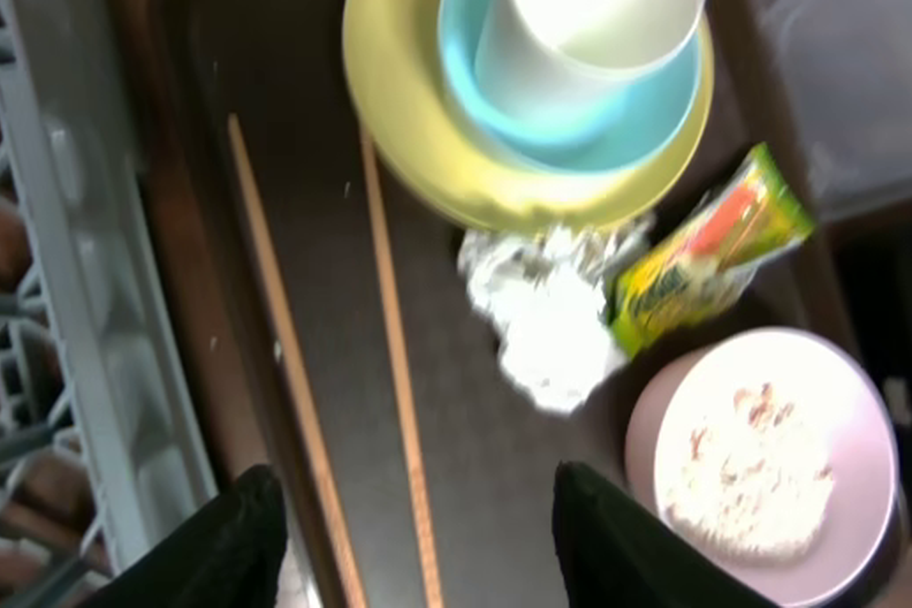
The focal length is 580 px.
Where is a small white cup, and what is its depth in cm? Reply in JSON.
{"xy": [582, 27], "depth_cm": 20.0}
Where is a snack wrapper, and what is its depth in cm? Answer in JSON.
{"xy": [681, 287], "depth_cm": 28.7}
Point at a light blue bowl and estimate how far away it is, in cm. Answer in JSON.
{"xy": [630, 128], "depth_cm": 25.6}
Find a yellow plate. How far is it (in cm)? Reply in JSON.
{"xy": [492, 193], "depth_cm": 27.3}
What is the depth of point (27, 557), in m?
0.23
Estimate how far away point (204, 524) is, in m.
0.07
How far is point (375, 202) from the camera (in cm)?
27.2
